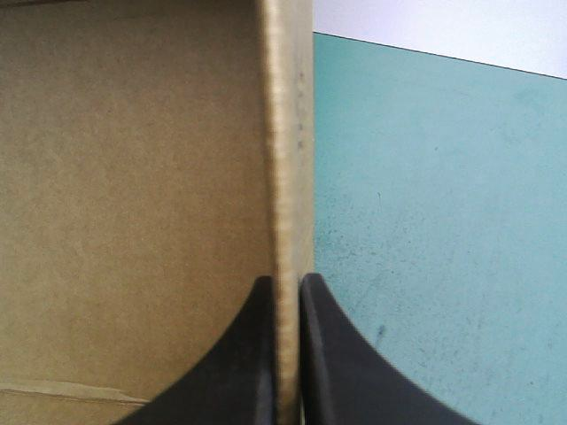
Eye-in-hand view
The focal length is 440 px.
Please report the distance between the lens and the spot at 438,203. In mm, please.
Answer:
about 476 millimeters
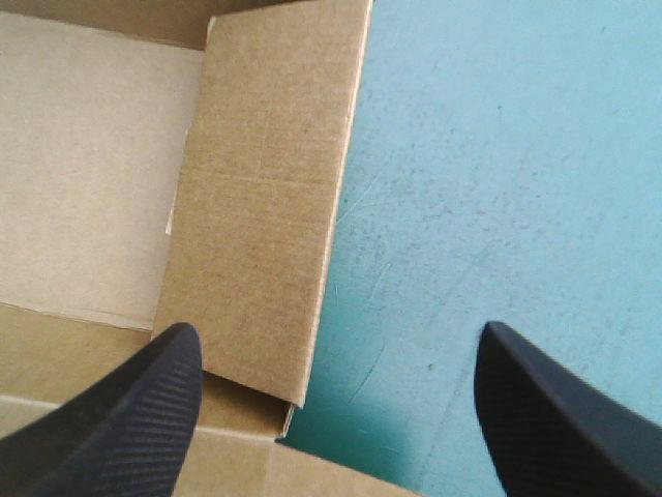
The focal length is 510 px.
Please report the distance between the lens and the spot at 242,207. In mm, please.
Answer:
about 227 millimeters
